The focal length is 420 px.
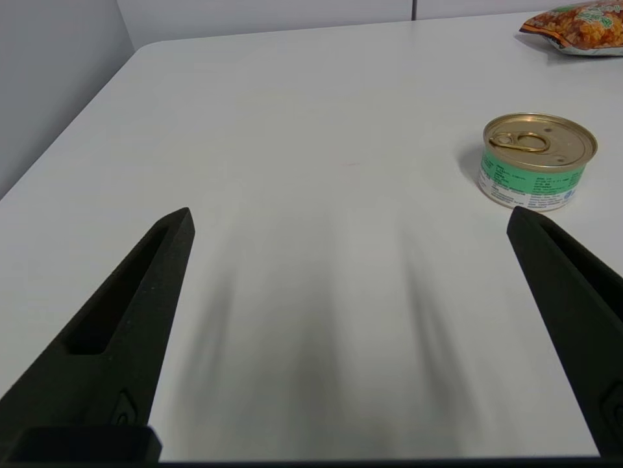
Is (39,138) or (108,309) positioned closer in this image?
(108,309)

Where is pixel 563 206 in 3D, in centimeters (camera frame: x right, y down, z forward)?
(16.1, -1.8, 26.1)

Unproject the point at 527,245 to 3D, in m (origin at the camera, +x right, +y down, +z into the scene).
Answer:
(0.059, 0.003, 0.111)

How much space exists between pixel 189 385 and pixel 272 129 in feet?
0.781

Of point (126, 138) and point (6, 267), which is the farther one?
point (126, 138)

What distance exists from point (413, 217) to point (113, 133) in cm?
28.9

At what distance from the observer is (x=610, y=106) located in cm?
34.7

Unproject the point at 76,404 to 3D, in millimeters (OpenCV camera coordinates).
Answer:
(-36, 26, 65)

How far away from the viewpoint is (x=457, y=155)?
1.031 ft

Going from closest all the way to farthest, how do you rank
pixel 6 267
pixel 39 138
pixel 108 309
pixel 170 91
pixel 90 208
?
pixel 108 309
pixel 6 267
pixel 90 208
pixel 39 138
pixel 170 91

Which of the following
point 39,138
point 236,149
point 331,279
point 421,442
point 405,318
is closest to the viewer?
point 421,442

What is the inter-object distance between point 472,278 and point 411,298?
0.037 m

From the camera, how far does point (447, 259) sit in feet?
0.780

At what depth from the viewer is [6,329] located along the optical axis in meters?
0.232

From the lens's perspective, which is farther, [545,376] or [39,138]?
[39,138]

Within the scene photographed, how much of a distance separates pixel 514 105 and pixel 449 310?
0.242m

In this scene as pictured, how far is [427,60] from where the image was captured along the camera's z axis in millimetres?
453

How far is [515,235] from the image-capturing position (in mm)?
119

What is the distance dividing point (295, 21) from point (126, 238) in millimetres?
419

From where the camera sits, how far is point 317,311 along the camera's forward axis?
0.221 meters

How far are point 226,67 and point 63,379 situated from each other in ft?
1.565

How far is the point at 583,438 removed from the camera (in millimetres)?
161

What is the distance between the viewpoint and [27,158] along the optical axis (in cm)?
37.4
